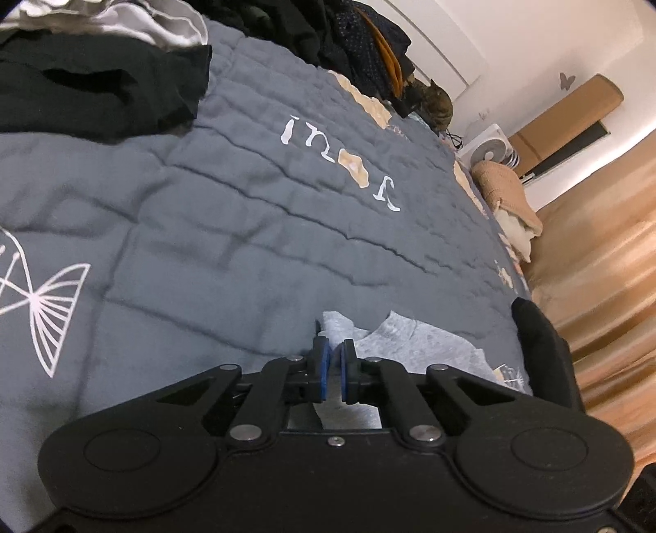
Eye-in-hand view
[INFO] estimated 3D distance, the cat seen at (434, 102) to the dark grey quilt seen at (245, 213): 1.246 m.
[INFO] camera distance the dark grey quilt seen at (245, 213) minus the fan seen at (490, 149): -1.325 m.
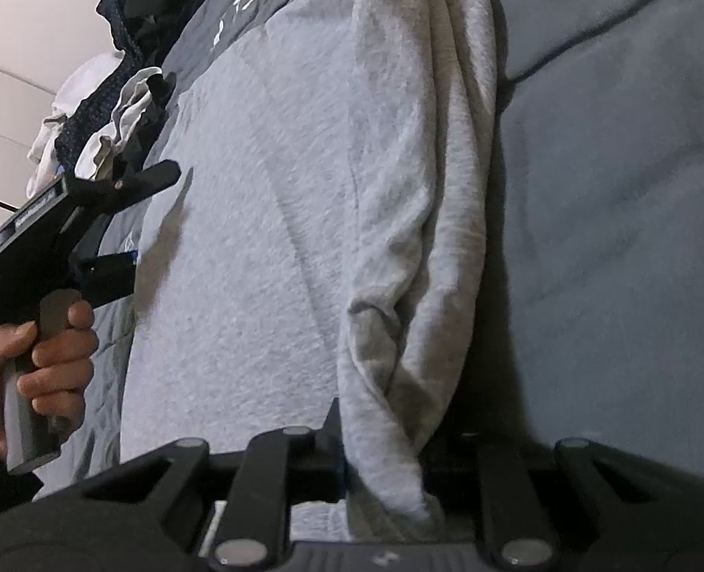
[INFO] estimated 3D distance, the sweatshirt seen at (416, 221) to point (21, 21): 2.663 m.
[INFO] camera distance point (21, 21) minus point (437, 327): 1.625 m.
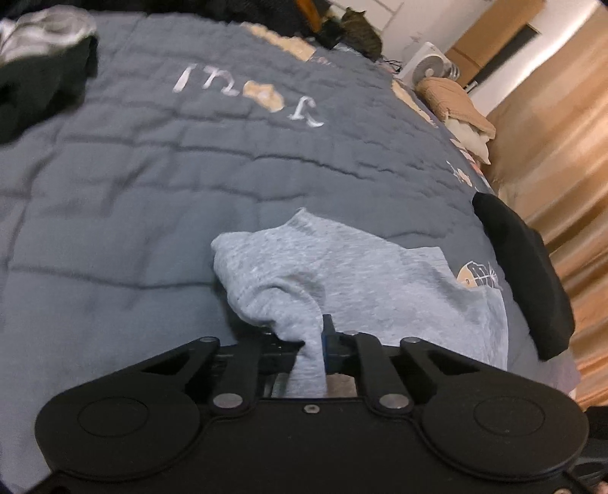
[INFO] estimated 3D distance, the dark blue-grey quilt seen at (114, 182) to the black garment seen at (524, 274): 0.576 m.
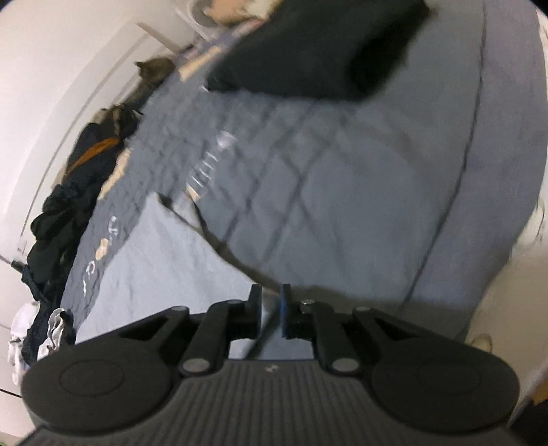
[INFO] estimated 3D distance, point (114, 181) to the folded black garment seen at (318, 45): 0.764 m.
